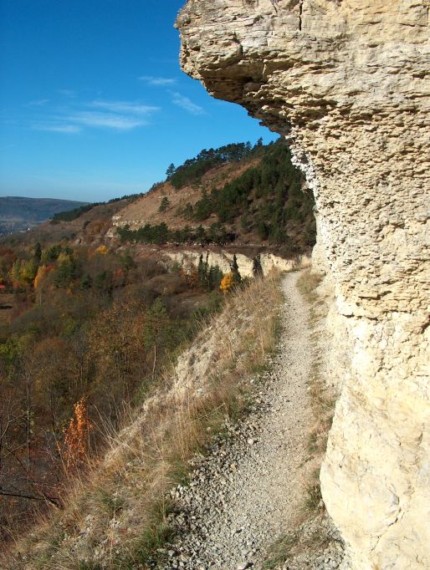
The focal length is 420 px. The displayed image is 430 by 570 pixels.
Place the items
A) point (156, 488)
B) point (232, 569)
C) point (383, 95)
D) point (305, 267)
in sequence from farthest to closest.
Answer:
point (305, 267) → point (156, 488) → point (232, 569) → point (383, 95)

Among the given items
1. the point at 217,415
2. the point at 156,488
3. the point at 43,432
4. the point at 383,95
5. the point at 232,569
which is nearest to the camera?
the point at 383,95

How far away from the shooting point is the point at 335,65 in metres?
2.57

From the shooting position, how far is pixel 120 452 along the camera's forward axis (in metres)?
5.85

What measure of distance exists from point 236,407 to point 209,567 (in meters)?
2.69

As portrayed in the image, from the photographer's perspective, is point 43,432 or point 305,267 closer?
point 43,432

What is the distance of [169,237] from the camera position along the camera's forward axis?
5288cm

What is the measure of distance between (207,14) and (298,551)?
14.2ft

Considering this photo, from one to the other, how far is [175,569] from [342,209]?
11.8 ft

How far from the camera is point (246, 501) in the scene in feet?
15.4

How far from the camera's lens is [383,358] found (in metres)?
3.11

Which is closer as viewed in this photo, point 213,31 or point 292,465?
point 213,31

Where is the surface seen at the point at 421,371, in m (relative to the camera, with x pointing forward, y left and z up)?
(2.95, -1.46, -0.61)

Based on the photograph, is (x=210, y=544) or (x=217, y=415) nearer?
(x=210, y=544)

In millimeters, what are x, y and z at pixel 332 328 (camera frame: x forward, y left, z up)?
(9023, -2547, -934)

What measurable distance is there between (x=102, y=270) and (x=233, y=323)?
38.6 meters

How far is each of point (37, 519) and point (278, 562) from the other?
3.84m

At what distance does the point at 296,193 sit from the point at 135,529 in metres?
43.2

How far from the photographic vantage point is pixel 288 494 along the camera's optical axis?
4.66 metres

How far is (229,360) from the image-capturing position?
30.6 ft

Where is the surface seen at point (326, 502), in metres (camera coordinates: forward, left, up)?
(3.36, -0.90, -1.76)

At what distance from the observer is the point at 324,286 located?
13594 mm

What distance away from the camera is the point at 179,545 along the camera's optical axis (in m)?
4.18
